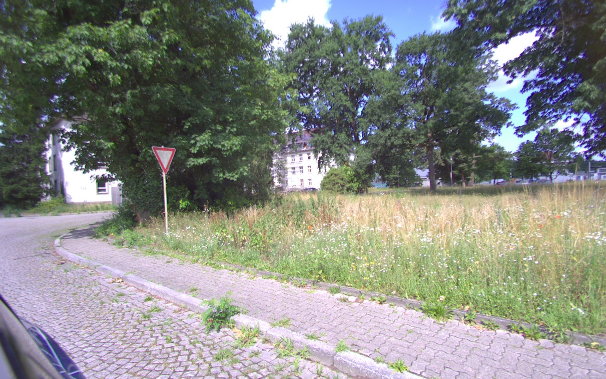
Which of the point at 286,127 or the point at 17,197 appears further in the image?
the point at 17,197

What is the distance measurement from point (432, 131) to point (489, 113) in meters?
6.93

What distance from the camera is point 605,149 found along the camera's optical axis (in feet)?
66.1

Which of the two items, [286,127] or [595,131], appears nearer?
[286,127]

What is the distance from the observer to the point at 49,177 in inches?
1857

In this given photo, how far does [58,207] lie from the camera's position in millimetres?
37763

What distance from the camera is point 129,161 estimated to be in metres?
11.0

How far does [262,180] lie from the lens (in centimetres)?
2051

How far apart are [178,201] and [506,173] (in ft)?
260

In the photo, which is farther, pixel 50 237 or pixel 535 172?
pixel 535 172

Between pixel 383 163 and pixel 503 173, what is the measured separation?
45.6 m

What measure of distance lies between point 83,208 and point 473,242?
1663 inches

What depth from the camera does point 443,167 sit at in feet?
210

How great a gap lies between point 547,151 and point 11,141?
90.9 m

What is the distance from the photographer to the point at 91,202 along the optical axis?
43190mm

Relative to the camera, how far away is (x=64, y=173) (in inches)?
1637

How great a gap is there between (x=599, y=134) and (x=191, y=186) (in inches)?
934

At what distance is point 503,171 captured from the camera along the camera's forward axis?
225ft

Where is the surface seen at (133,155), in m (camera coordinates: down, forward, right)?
(-1.10, 11.04, -5.77)

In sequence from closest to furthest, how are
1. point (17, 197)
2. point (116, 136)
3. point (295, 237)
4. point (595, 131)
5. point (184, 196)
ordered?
1. point (295, 237)
2. point (116, 136)
3. point (184, 196)
4. point (595, 131)
5. point (17, 197)

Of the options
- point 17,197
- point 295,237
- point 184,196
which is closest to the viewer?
point 295,237

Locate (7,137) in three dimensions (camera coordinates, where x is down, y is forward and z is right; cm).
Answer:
(-579, 3715, -3434)

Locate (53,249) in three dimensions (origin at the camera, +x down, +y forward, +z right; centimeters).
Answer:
(194, 1033, -804)
